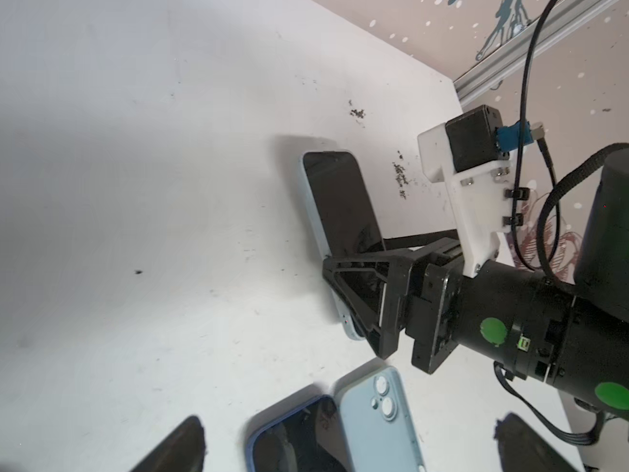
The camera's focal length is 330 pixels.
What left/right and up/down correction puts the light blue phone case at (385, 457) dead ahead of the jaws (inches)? 1.2 in right, 7.3 in down
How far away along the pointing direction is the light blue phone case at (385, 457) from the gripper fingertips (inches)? 4.2 in
